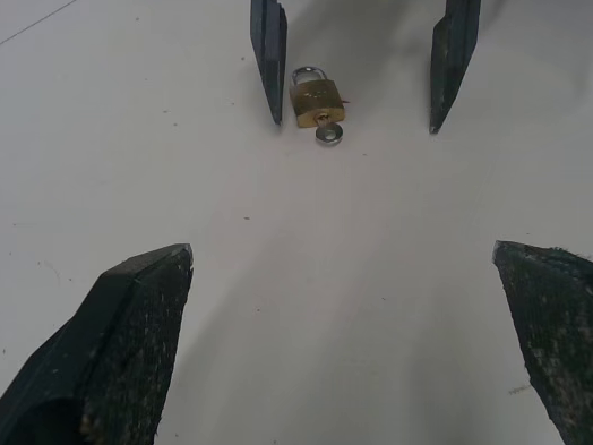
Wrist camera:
viewer distance to the padlock at (316,101) ... 21 cm
the surface at (350,439) distance from lens ... 13 cm
the surface at (383,137) range from camera ... 21 cm
sensor-to-surface at (288,153) distance ... 20 cm
